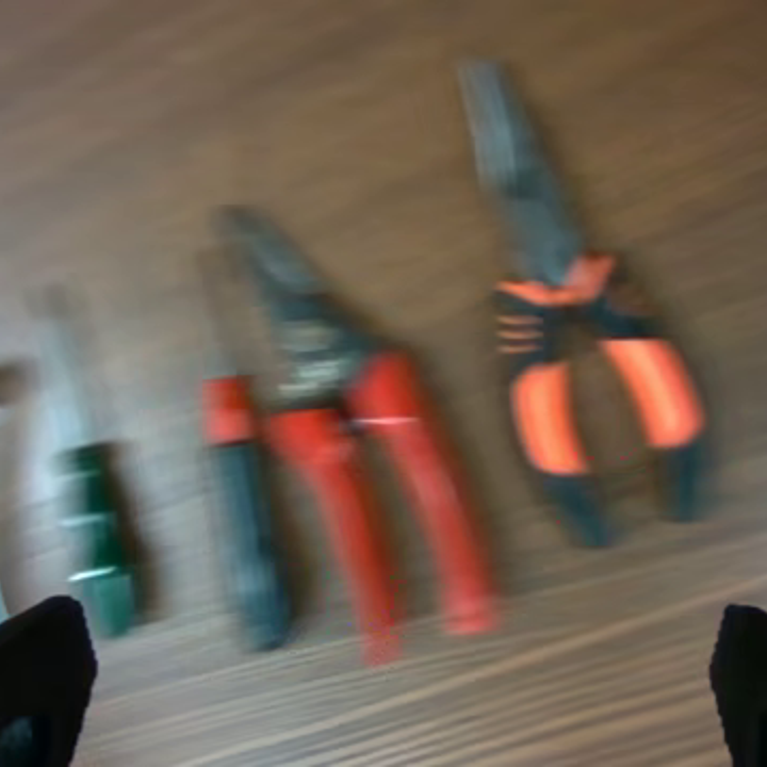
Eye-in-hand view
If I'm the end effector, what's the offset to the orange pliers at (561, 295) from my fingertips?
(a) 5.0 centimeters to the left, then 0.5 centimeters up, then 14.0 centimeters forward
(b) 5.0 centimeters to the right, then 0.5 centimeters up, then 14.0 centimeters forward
(b) 5.0 centimeters to the right, then 0.5 centimeters up, then 14.0 centimeters forward

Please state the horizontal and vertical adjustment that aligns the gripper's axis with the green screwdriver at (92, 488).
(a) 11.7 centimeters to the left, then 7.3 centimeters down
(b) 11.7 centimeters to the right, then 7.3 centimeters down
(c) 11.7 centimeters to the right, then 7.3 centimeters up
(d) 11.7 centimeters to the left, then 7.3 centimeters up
(a) 11.7 centimeters to the left, then 7.3 centimeters down

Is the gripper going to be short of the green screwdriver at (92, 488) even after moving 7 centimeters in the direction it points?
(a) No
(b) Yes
(b) Yes

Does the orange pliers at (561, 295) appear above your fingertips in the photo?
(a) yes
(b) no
(a) yes

